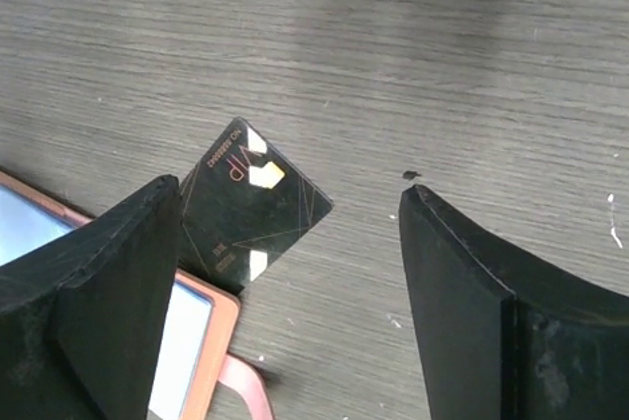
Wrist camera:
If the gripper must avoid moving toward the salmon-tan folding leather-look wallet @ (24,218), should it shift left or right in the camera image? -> Right
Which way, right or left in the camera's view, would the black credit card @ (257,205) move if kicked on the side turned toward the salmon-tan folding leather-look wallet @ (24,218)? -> Right
